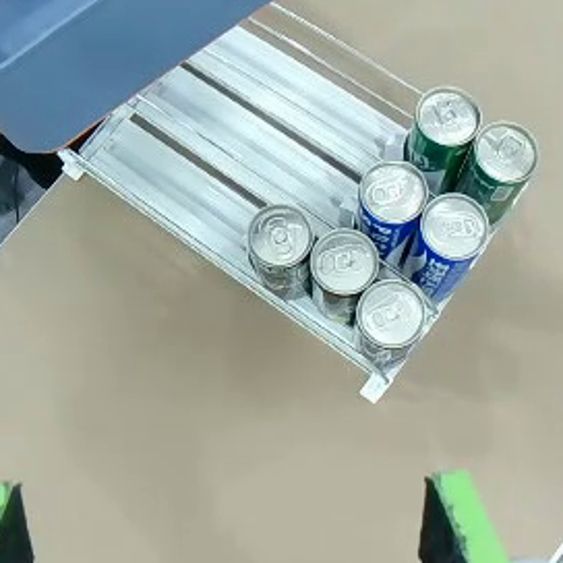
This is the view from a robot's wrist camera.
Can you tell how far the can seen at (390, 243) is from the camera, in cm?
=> about 57.8 cm
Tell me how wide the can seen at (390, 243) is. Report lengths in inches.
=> about 1.9 in
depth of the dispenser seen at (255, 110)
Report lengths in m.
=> about 0.730 m
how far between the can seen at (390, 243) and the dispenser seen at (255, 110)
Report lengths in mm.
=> about 227 mm
